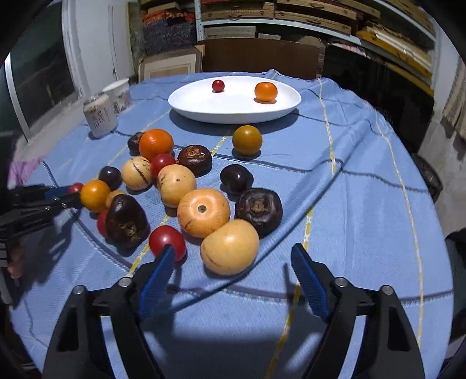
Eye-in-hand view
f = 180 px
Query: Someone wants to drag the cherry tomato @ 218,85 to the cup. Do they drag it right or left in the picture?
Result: left
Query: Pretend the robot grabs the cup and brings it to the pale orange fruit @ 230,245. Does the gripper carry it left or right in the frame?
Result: right
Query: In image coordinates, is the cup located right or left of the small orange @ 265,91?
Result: left
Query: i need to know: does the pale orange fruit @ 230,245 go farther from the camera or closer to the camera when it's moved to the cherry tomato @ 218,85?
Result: farther
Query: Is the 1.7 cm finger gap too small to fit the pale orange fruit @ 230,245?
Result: Yes.
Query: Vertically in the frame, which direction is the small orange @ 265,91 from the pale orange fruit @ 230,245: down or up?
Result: up
